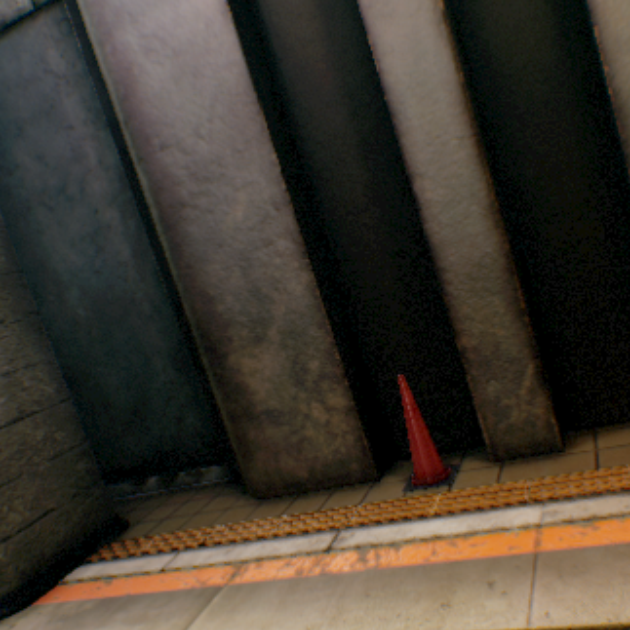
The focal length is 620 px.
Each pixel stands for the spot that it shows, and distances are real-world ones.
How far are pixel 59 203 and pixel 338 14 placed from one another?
358cm

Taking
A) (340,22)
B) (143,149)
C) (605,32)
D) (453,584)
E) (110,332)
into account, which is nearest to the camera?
(453,584)

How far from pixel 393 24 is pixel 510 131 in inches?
42.6

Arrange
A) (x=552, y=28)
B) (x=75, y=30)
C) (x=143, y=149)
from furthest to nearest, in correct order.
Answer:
1. (x=75, y=30)
2. (x=143, y=149)
3. (x=552, y=28)

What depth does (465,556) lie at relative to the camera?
338cm

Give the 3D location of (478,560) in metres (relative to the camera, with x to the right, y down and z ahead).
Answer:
(0.90, 1.35, 3.29)

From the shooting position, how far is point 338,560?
12.6ft

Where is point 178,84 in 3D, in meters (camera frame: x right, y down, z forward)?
(-1.02, -1.74, 4.92)

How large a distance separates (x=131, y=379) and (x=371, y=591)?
4.17 meters

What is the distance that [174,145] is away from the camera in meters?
5.03

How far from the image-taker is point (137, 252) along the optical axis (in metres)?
6.42

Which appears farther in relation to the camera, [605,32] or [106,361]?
[106,361]

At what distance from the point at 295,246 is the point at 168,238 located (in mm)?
1146

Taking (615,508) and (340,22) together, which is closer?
(615,508)

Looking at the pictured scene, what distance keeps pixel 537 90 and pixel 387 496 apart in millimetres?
3071

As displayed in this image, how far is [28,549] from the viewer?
196 inches

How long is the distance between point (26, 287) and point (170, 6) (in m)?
2.64

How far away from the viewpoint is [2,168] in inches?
270

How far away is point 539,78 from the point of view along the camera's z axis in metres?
4.26

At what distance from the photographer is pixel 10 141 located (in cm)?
674

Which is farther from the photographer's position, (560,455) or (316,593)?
(560,455)

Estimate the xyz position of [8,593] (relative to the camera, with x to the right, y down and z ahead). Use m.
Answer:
(-2.29, 2.11, 4.78)

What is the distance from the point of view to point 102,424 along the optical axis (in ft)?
23.0
